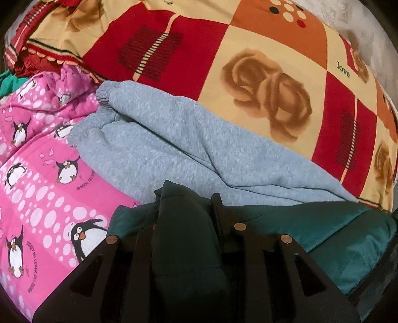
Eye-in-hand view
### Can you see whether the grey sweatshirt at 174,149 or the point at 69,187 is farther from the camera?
the grey sweatshirt at 174,149

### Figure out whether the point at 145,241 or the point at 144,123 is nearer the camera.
the point at 145,241

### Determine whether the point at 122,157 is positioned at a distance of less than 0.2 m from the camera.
yes

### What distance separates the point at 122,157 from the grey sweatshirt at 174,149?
about 0.08 m

